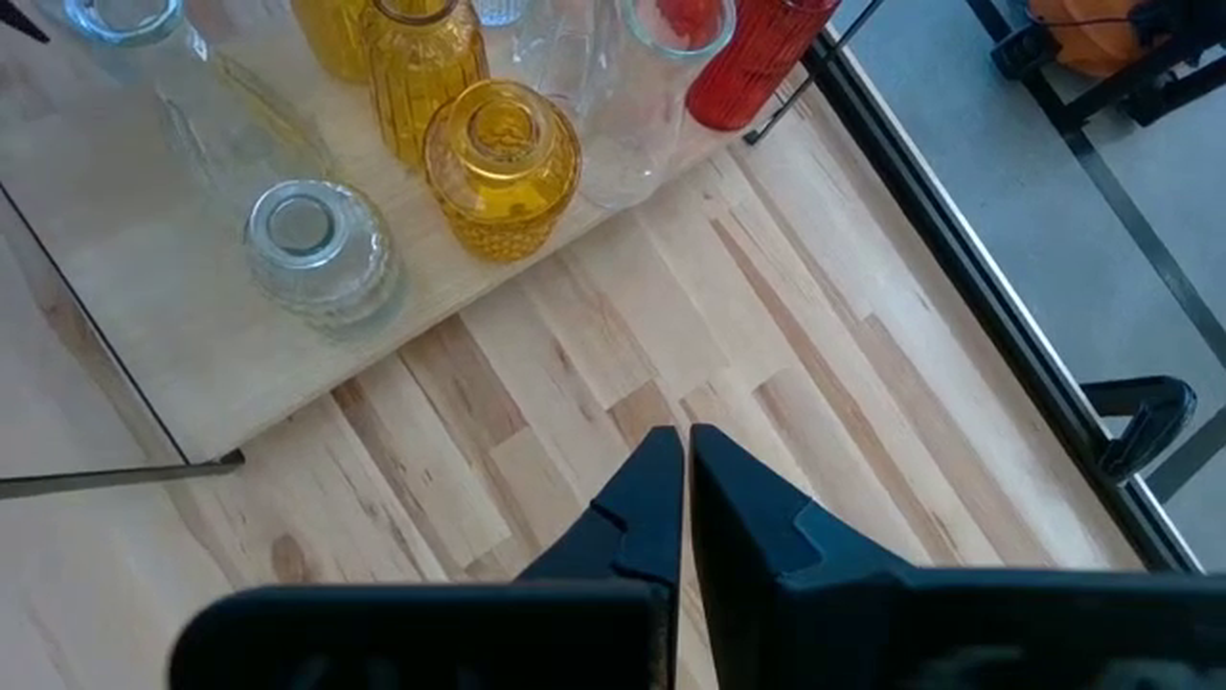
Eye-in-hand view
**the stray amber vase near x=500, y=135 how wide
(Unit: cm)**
7.0 cm.

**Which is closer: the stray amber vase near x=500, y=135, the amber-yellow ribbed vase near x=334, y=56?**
The stray amber vase.

